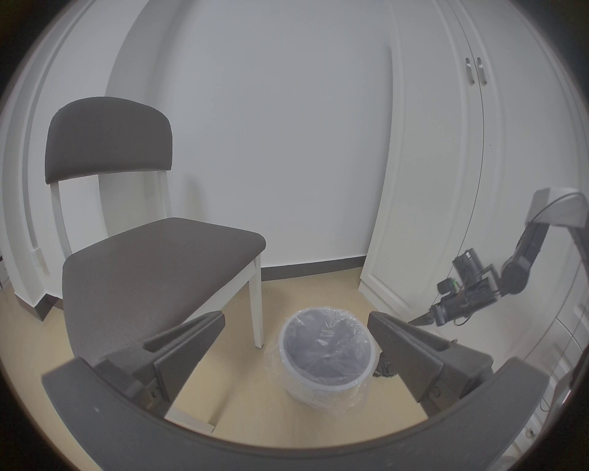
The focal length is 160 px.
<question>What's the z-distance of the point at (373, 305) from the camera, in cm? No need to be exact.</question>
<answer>75 cm.</answer>
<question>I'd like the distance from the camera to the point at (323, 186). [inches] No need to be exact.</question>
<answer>31 in.</answer>
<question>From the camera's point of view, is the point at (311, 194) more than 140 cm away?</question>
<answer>No.</answer>
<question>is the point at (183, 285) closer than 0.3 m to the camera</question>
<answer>Yes.</answer>
